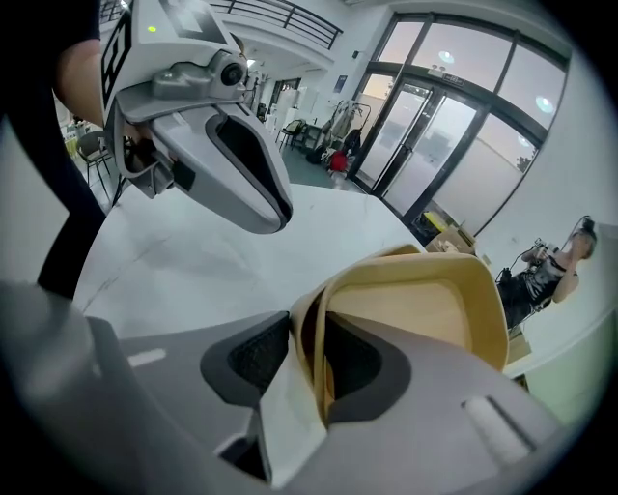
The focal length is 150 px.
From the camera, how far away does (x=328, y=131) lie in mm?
2855

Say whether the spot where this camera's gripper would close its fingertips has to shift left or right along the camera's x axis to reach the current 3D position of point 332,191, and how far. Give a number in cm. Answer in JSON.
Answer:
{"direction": "right", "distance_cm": 7.1}

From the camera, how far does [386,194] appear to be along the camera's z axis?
8.286ft

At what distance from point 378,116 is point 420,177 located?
1450 millimetres

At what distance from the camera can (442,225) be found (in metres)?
1.666

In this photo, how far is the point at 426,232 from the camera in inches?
64.74

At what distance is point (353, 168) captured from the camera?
287.3 centimetres

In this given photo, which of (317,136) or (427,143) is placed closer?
(427,143)

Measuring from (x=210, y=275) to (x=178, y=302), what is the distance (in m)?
0.042

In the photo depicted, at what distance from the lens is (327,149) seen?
2875 millimetres

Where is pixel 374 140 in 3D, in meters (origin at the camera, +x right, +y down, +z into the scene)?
(1.277, -2.001, 2.409)

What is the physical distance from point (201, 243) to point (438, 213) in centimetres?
276.8

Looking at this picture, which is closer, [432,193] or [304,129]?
[432,193]

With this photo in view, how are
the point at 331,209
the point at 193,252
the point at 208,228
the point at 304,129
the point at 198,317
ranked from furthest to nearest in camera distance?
the point at 304,129 → the point at 331,209 → the point at 208,228 → the point at 193,252 → the point at 198,317

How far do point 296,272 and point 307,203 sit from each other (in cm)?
16.9

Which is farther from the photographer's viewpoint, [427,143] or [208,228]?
[427,143]

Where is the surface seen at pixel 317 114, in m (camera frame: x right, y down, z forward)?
(0.191, -3.132, 2.919)

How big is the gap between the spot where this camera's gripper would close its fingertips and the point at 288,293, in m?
0.051

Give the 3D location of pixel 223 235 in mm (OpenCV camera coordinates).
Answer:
(-112, -9, 175)

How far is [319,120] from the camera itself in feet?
9.614

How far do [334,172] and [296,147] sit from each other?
133.6cm

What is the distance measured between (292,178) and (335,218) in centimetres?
216.2

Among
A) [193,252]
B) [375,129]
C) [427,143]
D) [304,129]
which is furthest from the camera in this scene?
[304,129]

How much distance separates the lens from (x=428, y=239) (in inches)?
64.41

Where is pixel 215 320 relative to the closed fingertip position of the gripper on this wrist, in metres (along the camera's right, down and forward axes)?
(-0.079, 0.019, 0.004)

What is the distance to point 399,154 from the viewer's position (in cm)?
210.1
